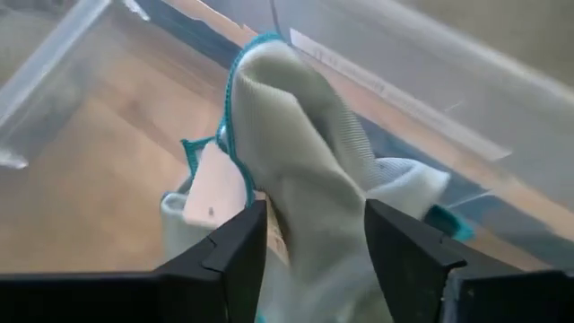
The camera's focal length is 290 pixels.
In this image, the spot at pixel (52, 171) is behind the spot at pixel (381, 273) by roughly 0.180m.
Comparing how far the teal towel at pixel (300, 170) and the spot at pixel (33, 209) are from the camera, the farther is the spot at pixel (33, 209).
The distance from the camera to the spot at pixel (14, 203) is 0.269m.
